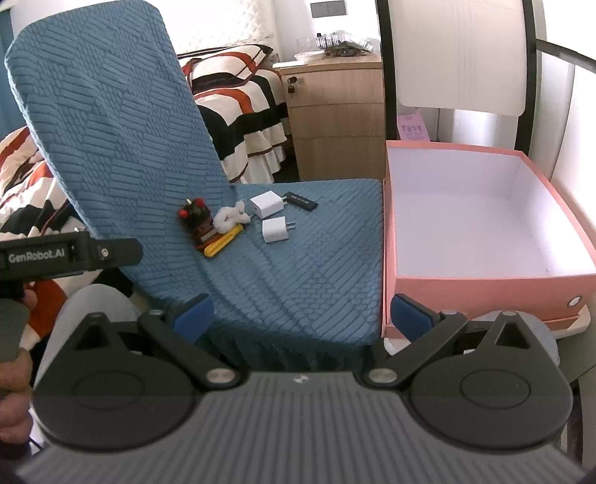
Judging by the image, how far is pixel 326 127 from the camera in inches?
43.42

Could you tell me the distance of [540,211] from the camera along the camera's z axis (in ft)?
1.21

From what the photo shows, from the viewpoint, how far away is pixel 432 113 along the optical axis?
52.97 inches

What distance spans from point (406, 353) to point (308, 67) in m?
1.09

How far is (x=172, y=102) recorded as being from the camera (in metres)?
0.48

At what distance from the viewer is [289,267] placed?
456mm

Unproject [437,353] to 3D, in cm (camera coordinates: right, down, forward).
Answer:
(3.7, 3.4, 6.4)

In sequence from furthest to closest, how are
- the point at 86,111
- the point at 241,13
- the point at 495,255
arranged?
the point at 241,13, the point at 495,255, the point at 86,111

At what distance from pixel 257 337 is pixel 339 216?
271mm

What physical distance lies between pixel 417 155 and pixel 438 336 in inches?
19.61

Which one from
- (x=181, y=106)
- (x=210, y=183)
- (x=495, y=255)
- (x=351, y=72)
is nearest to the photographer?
(x=495, y=255)

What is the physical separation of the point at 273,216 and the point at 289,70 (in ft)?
2.33

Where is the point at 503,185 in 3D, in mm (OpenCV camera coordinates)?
(435, -95, 479)

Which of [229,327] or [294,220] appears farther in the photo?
[294,220]

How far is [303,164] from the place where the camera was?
4.096 ft

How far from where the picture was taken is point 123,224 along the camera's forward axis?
1.251 ft

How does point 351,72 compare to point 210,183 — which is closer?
point 210,183

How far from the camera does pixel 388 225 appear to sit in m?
0.39

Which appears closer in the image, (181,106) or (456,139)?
(181,106)

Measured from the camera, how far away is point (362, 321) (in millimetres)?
356

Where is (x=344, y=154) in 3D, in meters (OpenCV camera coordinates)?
(0.179, -0.331, 1.176)

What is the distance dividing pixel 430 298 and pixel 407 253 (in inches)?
7.20

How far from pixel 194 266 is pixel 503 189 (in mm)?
665
